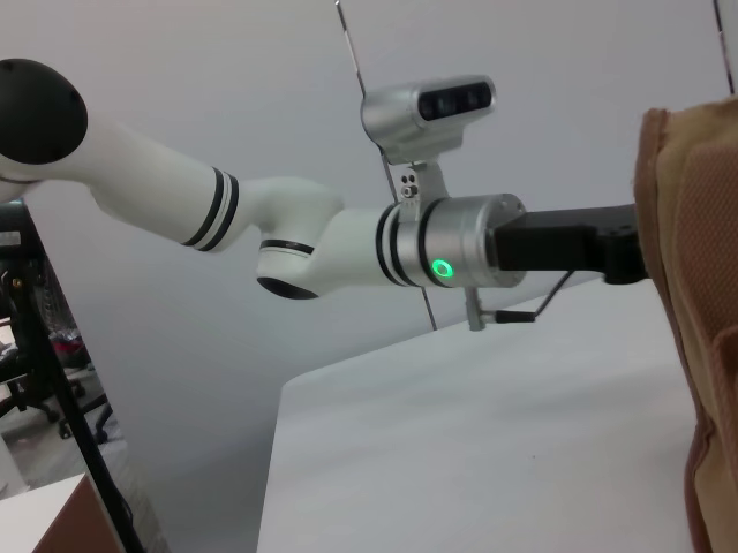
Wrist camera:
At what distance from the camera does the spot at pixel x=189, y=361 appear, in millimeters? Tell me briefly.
The camera sees the spot at pixel x=189, y=361 at a depth of 840 mm.
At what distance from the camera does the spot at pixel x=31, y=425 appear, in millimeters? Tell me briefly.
The camera sees the spot at pixel x=31, y=425 at a depth of 4126 mm.
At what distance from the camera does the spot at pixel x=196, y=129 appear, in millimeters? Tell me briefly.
The camera sees the spot at pixel x=196, y=129 at a depth of 765 mm.
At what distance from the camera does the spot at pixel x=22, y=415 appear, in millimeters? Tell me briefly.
The camera sees the spot at pixel x=22, y=415 at a depth of 4447 mm.
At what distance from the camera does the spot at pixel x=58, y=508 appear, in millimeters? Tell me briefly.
The camera sees the spot at pixel x=58, y=508 at a depth of 1252 mm.
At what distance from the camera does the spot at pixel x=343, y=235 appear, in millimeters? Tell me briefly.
The camera sees the spot at pixel x=343, y=235 at a depth of 531 mm.
